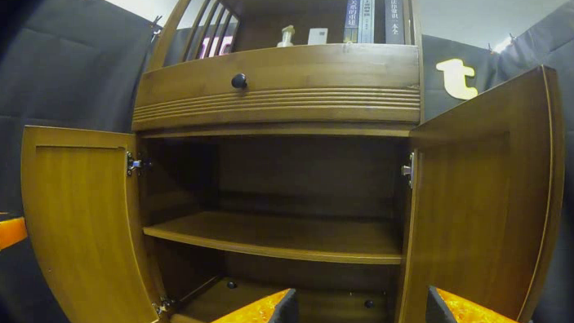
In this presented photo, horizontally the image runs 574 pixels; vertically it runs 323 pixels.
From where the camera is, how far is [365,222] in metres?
0.594

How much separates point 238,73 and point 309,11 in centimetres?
54.2

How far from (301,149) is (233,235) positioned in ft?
1.152

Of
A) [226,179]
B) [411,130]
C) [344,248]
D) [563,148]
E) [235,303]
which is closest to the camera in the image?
[563,148]

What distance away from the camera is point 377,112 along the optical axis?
0.344 metres

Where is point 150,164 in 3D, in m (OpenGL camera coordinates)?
(-0.328, 0.000, -0.562)

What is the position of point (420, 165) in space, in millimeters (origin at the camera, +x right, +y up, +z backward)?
(171, -5, -308)

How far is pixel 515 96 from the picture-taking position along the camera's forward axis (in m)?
0.101

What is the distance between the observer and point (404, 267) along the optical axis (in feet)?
1.097

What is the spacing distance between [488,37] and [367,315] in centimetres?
154.5

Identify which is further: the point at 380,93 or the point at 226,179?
the point at 226,179

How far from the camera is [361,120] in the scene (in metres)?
0.351

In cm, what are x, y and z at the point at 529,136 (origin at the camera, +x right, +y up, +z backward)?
(11.9, 1.8, -9.0)

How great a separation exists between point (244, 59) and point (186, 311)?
0.709 m

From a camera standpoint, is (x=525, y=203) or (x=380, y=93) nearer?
(x=525, y=203)

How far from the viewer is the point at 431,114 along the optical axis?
97.3cm

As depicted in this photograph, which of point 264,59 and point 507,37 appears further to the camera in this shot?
point 507,37

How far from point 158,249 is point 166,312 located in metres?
0.205

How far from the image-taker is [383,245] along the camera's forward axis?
16.01 inches

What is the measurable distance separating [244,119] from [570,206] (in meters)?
0.945

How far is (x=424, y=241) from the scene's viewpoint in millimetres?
269

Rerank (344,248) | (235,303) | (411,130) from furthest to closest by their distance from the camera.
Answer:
(235,303) → (344,248) → (411,130)

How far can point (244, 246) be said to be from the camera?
442mm
